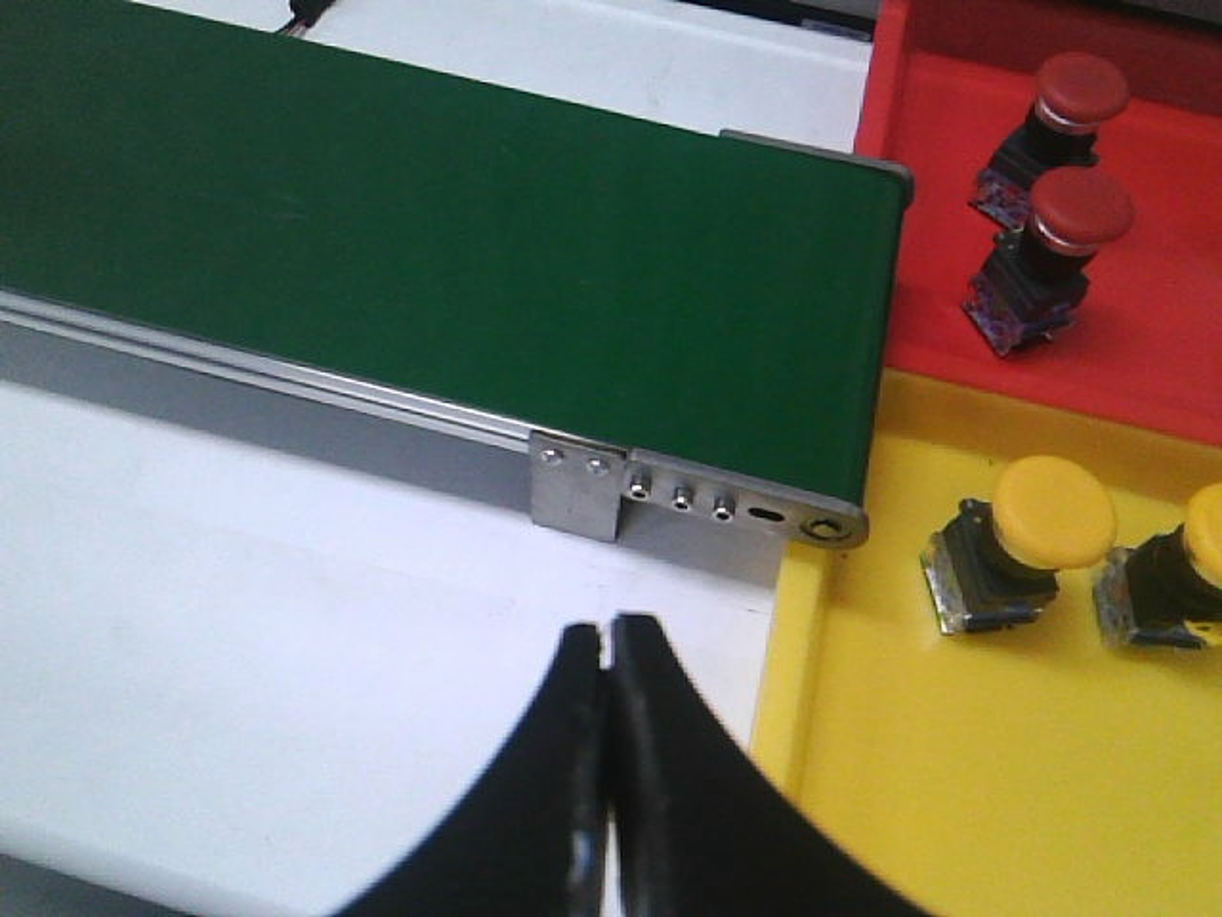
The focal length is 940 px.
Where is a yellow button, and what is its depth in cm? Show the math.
Location: (1054, 516)
Opposite edges: (993, 512), (1114, 512)
Size in the image = 1114 - 993 = 121 px
True size ≈ 3.6 cm
Depth = focal length · true size / size in the image = 940 · 3.6 / 121 = 28.0 cm
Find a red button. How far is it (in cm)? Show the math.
Location: (1083, 86)
Opposite edges: (1037, 87), (1127, 87)
Size in the image = 1127 - 1037 = 90 px
True size ≈ 3.5 cm
Depth = focal length · true size / size in the image = 940 · 3.5 / 90 = 36.6 cm
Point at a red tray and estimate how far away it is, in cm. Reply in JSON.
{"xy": [951, 85], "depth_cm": 49.5}
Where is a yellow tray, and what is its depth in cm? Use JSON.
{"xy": [1028, 768], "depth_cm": 32.2}
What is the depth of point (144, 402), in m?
0.382
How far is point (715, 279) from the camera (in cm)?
33.7
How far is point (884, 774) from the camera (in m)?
0.319
